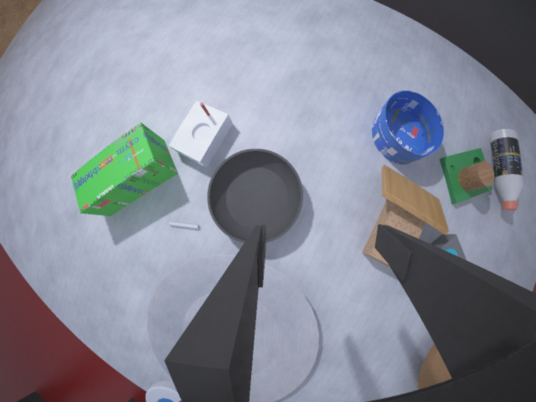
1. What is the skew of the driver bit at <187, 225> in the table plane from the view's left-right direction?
~6°
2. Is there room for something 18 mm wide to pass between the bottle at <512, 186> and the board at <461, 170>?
No
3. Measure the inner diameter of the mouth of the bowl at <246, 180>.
~111 mm
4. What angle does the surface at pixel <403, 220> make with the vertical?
~90°
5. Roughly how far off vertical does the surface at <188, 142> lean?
~90°
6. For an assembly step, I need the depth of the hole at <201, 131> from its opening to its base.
~5 mm
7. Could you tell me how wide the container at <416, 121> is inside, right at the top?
~91 mm
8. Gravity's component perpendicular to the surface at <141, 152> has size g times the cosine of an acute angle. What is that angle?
~0°
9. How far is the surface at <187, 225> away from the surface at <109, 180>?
~122 mm
